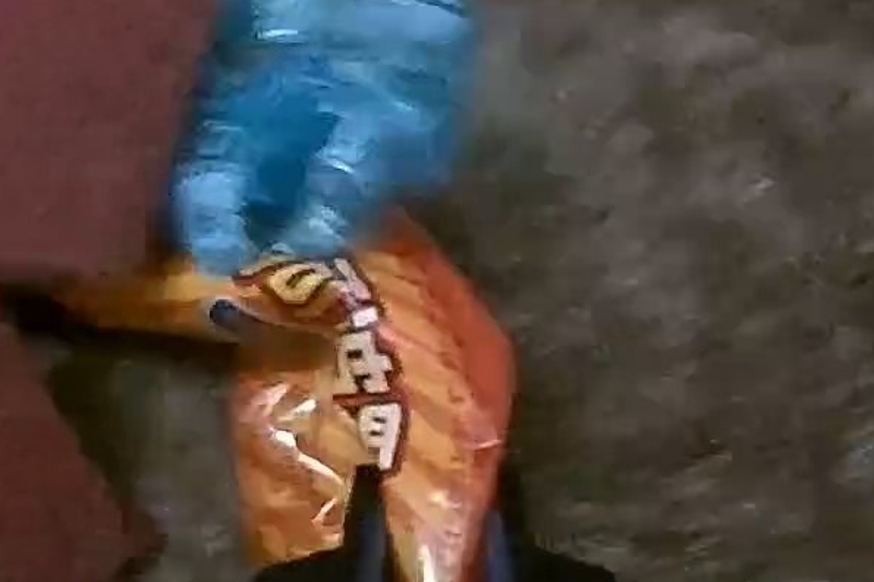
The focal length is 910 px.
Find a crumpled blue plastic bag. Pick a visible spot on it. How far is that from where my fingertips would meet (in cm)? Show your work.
Where the fingertips would meet: pixel (438, 503), depth ≈ 12.9 cm
Crumpled blue plastic bag: pixel (333, 88), depth ≈ 13.6 cm
Forward = object depth - fingertip depth = 13.6 - 12.9 = 0.7 cm
Right of the fingertips ≈ -1.6 cm
Down from the fingertips ≈ -6.2 cm
Straight-line distance = sqrt(forward^2 + right^2 + down^2) = sqrt(0.7^2 + (-1.6)^2 + (-6.2)^2) = 6.4 cm
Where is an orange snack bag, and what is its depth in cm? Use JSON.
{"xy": [377, 406], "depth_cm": 11.9}
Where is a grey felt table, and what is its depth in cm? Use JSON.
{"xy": [868, 242], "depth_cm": 17.2}
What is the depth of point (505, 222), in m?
0.177
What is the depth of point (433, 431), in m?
0.115
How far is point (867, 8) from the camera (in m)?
0.231
